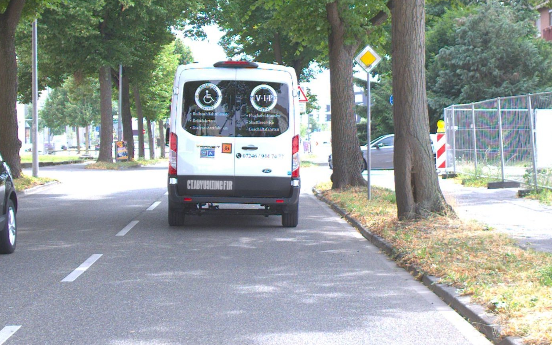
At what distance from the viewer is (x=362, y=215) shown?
23261 millimetres

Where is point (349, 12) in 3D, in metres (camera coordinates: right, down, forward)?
(1.60, -3.44, 29.51)

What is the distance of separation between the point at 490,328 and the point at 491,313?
67cm

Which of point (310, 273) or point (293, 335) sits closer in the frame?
point (293, 335)

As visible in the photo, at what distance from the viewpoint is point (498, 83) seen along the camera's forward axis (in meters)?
58.4

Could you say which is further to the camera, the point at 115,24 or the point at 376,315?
the point at 115,24

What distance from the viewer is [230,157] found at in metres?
19.5

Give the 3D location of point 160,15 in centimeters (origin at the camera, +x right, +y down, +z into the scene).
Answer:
(-495, -665, 5811)

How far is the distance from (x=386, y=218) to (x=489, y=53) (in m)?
37.9

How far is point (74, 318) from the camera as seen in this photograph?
10.9 m

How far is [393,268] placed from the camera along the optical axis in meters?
15.0

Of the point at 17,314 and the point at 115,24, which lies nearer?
the point at 17,314

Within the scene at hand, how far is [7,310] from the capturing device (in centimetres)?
1136

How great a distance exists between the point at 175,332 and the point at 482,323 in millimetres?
2397

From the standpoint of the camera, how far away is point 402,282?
13678 millimetres

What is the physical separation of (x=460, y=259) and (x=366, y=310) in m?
3.34

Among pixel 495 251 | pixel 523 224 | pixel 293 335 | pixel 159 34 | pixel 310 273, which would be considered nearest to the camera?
pixel 293 335

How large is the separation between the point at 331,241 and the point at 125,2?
131ft

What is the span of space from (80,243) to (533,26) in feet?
143

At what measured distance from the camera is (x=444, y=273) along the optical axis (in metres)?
13.4

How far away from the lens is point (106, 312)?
11218 mm

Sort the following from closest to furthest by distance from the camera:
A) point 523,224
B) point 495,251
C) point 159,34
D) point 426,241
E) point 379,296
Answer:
point 379,296 < point 495,251 < point 426,241 < point 523,224 < point 159,34

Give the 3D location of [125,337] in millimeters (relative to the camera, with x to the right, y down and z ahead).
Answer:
(-1101, 1200, 9977)
